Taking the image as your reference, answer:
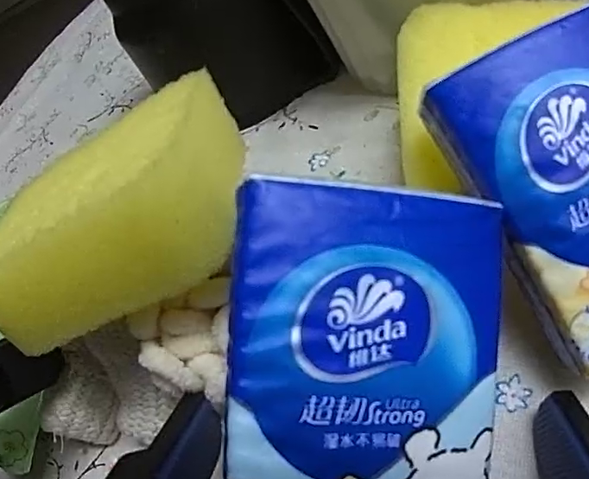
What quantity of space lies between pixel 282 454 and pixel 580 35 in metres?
0.104

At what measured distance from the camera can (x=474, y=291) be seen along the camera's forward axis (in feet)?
0.304

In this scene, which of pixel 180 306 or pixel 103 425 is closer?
pixel 180 306

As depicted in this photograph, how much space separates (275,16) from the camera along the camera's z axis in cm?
19.4

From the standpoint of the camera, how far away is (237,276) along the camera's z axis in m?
0.089

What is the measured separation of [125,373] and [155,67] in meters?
0.127

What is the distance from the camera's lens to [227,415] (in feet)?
0.284

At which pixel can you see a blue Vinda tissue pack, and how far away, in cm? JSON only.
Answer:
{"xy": [365, 380], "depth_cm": 8.7}

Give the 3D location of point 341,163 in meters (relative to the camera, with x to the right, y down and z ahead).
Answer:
(0.016, -0.027, 0.185)

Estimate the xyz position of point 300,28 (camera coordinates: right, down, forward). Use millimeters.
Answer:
(1, -84, 201)

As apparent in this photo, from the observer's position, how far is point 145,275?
100mm

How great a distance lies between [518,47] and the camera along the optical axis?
3.96 inches

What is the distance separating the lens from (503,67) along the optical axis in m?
0.101

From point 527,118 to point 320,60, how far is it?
0.129 m

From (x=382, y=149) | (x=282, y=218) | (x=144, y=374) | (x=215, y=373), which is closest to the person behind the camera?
(x=282, y=218)

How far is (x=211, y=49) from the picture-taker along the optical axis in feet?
0.641

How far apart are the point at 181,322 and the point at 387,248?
0.053 m

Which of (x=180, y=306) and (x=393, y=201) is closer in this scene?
(x=393, y=201)
